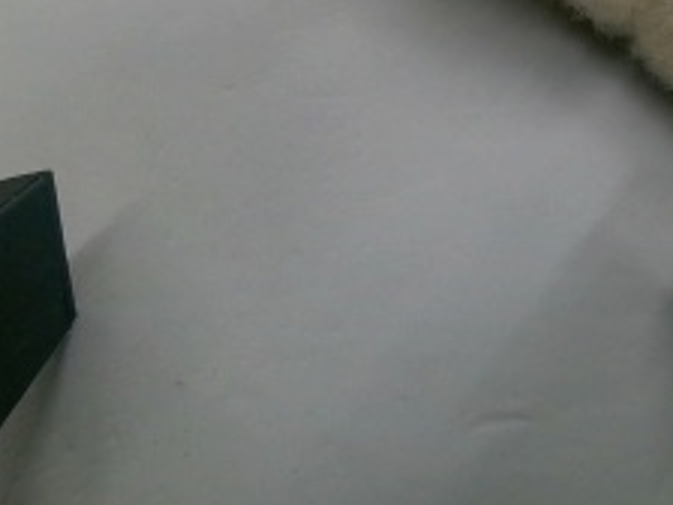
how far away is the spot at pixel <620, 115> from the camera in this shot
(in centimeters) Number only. 11.5
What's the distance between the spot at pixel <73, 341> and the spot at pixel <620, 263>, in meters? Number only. 0.085
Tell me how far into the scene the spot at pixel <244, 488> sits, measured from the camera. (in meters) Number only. 0.091
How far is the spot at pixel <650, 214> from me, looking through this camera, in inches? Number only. 4.2
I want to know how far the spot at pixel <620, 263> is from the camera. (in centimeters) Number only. 10.4
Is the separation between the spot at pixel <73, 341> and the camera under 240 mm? yes
